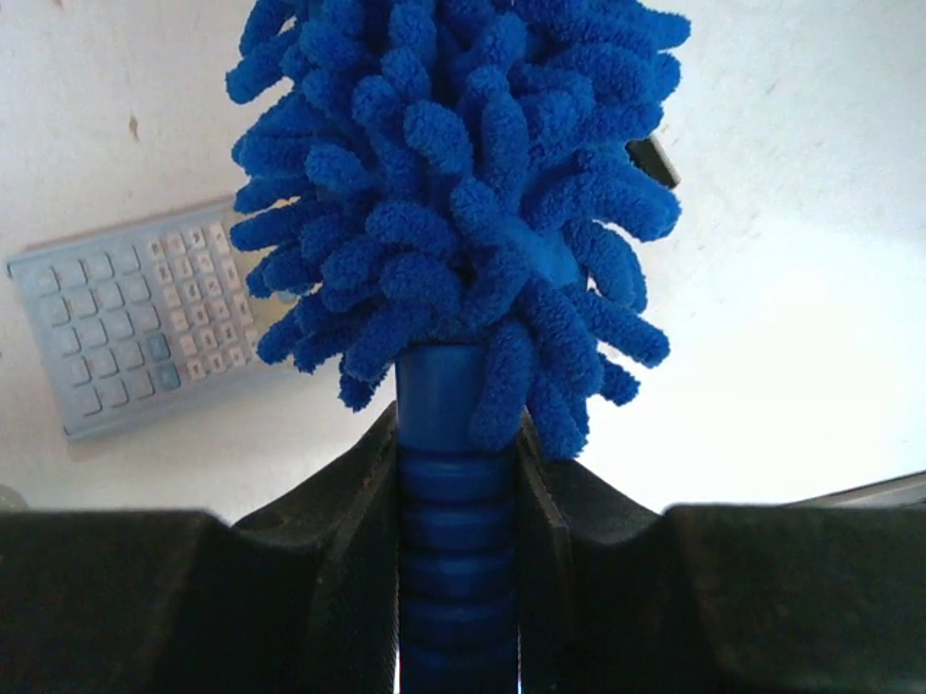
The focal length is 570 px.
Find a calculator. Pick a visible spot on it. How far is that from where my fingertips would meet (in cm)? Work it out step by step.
Where the fingertips would meet: at (456, 414), depth ≈ 14.9 cm
Calculator: at (146, 321), depth ≈ 23.6 cm
Forward = object depth - fingertip depth = 23.6 - 14.9 = 8.7 cm
Right of the fingertips ≈ -13.1 cm
Down from the fingertips ≈ -2.8 cm
Straight-line distance = √(forward² + right² + down²) = √(8.7² + (-13.1)² + (-2.8)²) = 16.0 cm
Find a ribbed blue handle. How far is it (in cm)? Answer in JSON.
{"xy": [457, 596], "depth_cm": 10.2}
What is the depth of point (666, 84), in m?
0.10
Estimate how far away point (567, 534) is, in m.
0.07
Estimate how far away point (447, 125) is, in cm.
8.9
